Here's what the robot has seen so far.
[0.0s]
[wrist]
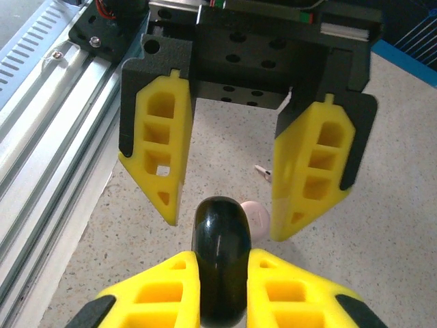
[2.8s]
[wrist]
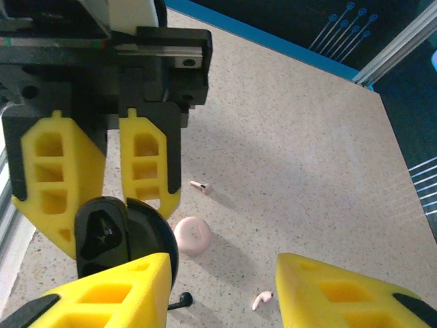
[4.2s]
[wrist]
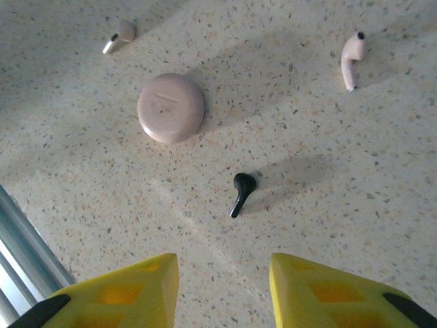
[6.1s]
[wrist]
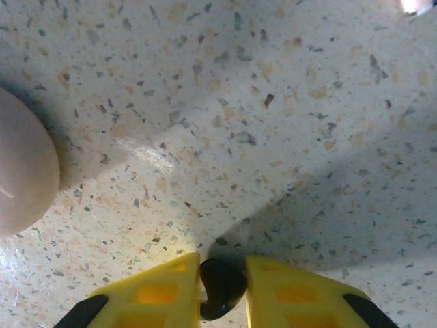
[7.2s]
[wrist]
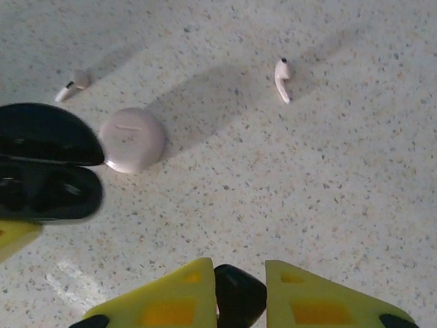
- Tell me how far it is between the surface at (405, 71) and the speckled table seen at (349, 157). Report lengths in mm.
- The Euclidean distance from the surface at (405, 71) to the speckled table seen at (349, 157) measures 79 millimetres.
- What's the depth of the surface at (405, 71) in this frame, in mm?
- Relative to the camera, the surface at (405, 71) sits at a depth of 244 millimetres.
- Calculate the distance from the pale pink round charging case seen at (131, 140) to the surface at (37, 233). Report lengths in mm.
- The distance separating the pale pink round charging case seen at (131, 140) and the surface at (37, 233) is roughly 120 millimetres.
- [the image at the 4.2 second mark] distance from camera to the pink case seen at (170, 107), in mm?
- The pink case seen at (170, 107) lies at roughly 182 millimetres from the camera.
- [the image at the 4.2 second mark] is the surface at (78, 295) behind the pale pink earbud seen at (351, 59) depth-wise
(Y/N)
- N.
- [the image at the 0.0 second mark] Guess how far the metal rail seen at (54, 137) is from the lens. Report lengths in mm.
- In camera coordinates, the metal rail seen at (54, 137) has a depth of 298 millimetres.
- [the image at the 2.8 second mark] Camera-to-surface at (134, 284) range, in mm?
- From the lens, the surface at (134, 284) is about 68 millimetres away.
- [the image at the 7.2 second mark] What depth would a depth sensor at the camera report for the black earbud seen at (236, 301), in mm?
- The range from the camera to the black earbud seen at (236, 301) is 84 millimetres.
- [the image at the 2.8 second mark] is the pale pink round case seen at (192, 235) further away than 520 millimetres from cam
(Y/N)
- N.
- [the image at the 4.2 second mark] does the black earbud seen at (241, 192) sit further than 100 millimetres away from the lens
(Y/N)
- Y.
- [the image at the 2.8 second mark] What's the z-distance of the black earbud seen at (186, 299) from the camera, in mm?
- Relative to the camera, the black earbud seen at (186, 299) sits at a depth of 311 millimetres.
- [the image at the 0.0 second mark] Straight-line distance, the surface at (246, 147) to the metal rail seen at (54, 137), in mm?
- The metal rail seen at (54, 137) lies at a distance from the surface at (246, 147) of about 242 millimetres.
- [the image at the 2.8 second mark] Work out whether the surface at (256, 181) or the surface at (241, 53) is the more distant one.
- Depth comparison of the surface at (256, 181) and the surface at (241, 53): the farther is the surface at (241, 53).
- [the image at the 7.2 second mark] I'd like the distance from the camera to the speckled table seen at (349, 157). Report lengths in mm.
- The speckled table seen at (349, 157) sits 239 millimetres from the camera.
